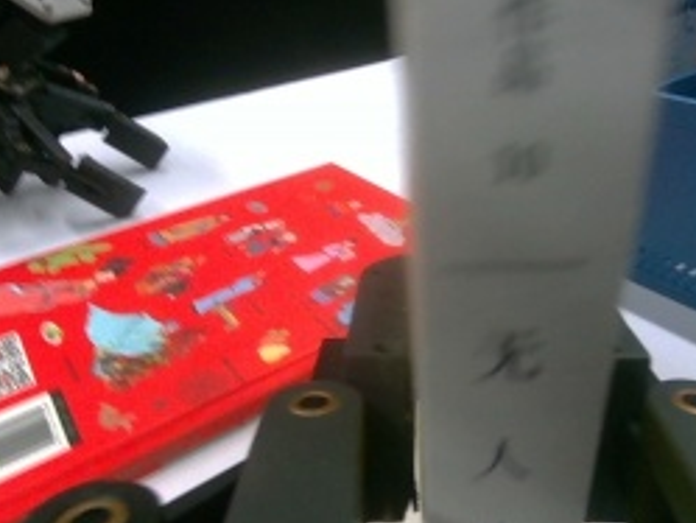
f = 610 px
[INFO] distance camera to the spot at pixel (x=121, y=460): 208 millimeters
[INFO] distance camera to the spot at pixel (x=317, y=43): 1248 millimeters
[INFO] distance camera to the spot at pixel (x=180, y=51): 1118 millimeters
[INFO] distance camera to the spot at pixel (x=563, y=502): 70 millimeters
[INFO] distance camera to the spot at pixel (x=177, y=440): 215 millimeters
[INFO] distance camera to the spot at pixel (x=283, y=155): 466 millimeters
